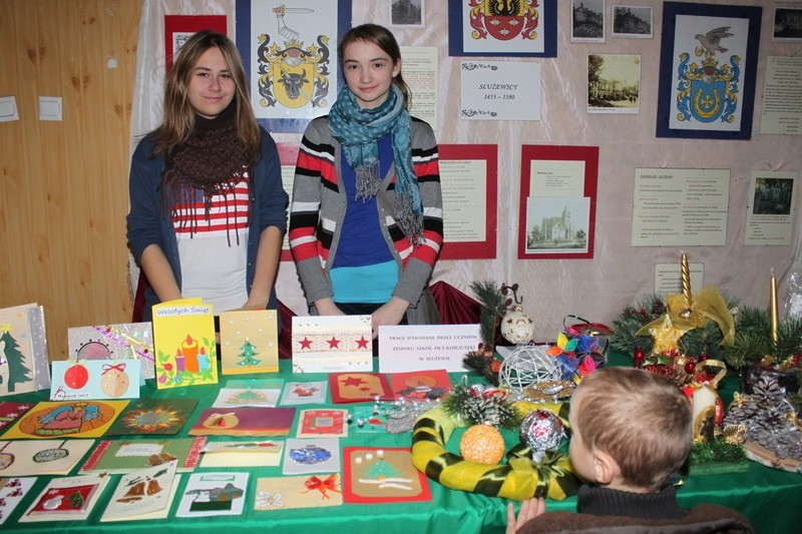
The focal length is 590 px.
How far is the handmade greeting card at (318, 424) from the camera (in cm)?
148.7
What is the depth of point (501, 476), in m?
1.229
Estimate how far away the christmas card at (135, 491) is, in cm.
118.6
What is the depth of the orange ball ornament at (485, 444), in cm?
129.5
